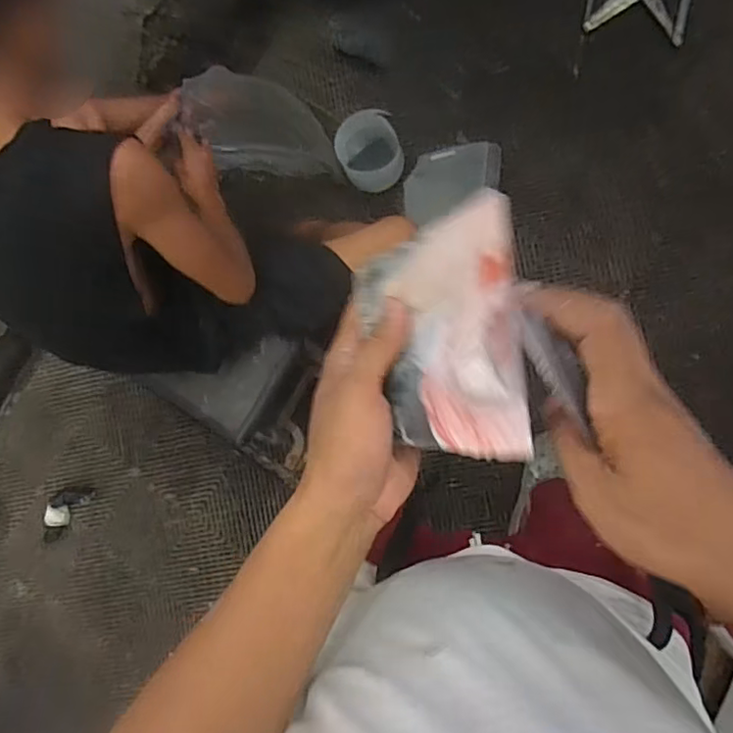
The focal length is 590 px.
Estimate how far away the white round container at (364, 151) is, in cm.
144.5
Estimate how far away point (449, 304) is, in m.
0.337
